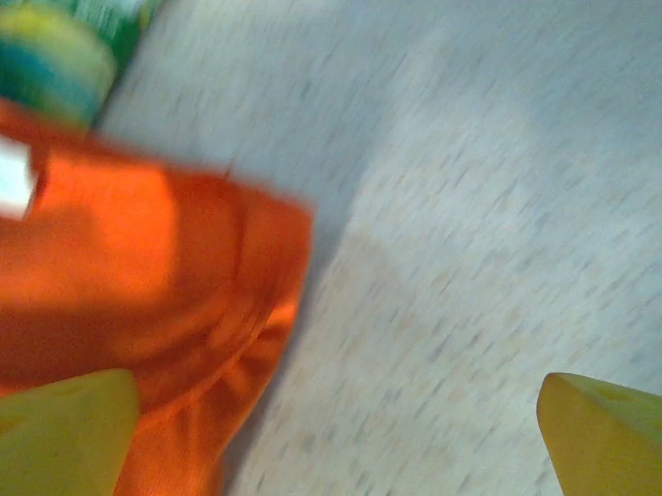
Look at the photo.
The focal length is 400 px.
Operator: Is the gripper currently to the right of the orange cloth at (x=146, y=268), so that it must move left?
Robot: Yes
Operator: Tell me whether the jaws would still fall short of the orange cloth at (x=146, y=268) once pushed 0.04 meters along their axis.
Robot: Yes
